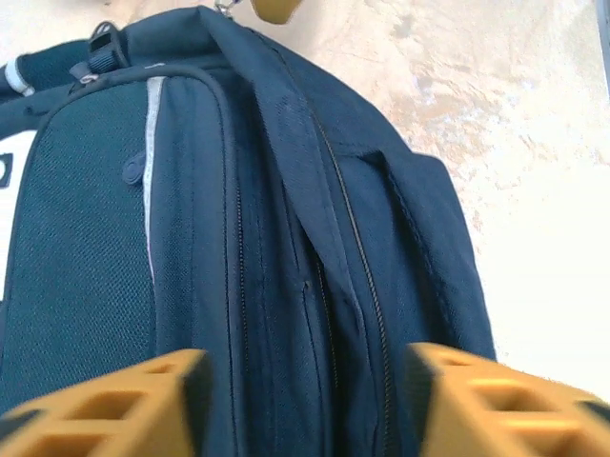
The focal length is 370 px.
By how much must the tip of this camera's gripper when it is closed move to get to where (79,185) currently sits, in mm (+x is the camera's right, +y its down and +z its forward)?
(-121, -57, 107)

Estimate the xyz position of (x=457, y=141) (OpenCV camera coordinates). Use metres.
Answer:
(0.100, -0.054, 0.238)

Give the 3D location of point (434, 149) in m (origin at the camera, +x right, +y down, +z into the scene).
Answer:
(0.086, -0.050, 0.241)

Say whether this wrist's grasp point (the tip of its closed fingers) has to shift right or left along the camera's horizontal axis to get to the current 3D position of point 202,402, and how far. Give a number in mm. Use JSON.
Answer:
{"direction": "left", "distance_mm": 23}

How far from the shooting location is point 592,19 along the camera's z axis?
0.239m

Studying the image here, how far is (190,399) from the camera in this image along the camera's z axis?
0.074 meters

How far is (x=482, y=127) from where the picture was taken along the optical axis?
23.6 cm

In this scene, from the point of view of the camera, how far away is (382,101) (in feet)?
0.867

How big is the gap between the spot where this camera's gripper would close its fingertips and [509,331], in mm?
148

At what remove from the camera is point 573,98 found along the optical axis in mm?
225

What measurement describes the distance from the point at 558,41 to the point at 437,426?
275 millimetres

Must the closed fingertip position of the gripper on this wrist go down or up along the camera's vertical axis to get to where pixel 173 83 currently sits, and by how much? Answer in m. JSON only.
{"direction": "up", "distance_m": 0.111}

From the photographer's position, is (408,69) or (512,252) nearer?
(512,252)

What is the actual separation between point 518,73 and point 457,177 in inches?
3.32

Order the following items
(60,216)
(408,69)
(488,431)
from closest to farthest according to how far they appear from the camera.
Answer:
(488,431) < (60,216) < (408,69)

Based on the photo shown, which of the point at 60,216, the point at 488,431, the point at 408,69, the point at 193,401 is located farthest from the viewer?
the point at 408,69

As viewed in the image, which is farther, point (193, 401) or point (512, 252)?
point (512, 252)

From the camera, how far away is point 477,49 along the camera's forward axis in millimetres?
256

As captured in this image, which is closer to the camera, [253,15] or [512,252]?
[512,252]

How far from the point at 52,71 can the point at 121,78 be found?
0.336ft

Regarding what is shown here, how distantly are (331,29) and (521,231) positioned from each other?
21.5 cm

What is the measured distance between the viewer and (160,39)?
0.737 feet

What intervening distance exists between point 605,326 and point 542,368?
37mm

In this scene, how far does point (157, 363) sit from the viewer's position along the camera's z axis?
8.1 centimetres

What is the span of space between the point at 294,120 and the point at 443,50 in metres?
0.177

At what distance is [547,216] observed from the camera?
207mm

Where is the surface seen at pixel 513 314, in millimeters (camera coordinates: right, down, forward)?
(112, 47, 195)
